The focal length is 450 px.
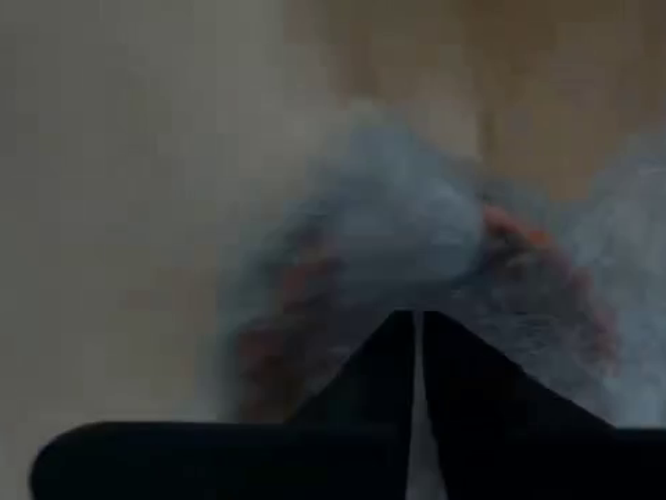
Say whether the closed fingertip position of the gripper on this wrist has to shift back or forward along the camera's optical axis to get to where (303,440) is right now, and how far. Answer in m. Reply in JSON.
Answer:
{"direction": "back", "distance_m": 0.073}

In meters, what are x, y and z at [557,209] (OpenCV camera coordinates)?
(0.108, -0.020, 0.208)

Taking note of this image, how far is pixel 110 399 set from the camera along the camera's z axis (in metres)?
0.20

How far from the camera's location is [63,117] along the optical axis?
0.645 ft

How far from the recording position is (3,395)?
0.20 m

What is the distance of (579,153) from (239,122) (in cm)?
16.1

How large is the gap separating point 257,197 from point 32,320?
0.11 m

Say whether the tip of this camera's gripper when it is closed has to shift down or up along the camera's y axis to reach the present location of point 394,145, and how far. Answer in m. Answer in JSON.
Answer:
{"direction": "up", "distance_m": 0.067}

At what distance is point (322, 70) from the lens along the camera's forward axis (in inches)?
7.93

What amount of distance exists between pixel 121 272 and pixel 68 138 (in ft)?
0.20

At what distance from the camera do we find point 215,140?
201 mm

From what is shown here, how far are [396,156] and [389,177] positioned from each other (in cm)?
1.1

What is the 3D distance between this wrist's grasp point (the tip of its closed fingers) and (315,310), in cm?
9.3

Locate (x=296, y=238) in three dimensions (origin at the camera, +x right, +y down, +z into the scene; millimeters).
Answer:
(-16, -5, 201)

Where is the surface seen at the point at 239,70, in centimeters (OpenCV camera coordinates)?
(-4.0, -7.8, 20.0)

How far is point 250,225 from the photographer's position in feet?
0.67

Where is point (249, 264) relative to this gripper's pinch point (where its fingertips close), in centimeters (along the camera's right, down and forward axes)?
(-5.7, -1.2, 9.5)

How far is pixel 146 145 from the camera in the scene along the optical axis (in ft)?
0.65

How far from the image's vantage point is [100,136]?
0.649ft

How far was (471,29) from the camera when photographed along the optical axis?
204 mm

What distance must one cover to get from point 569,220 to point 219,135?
167 mm

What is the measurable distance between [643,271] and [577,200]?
0.164 ft
